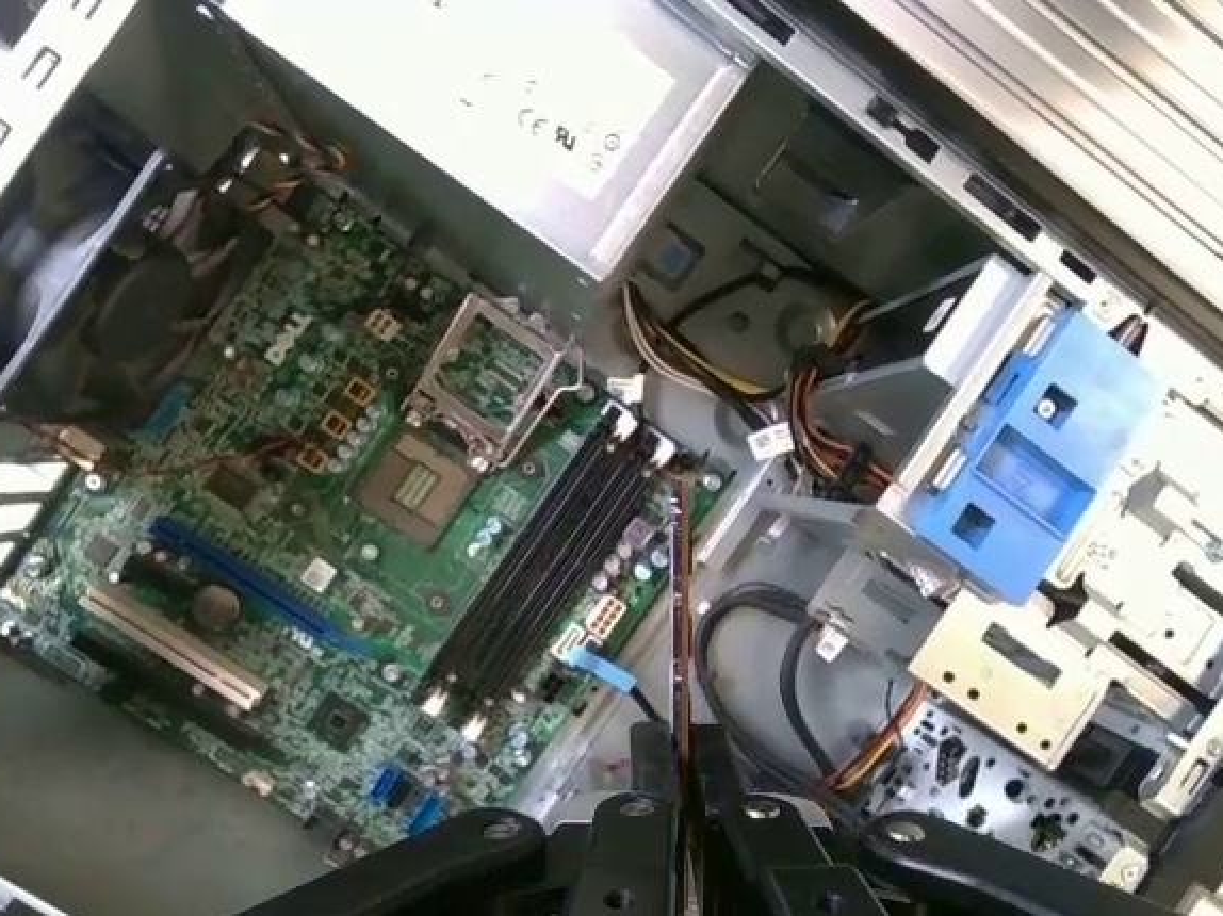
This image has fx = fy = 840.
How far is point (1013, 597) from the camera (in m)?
0.251
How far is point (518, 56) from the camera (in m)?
0.238
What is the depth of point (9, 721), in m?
0.329
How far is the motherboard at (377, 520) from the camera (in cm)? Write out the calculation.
Physical span ≈ 24.5 cm
Opposite edges: (214, 763), (518, 313)
Span in the image = √((518 − 214)² + (763 − 313)²) = 543 px
Depth = focal length × physical span ÷ span in the image = 840 × 24.5 ÷ 543 = 37.9 cm
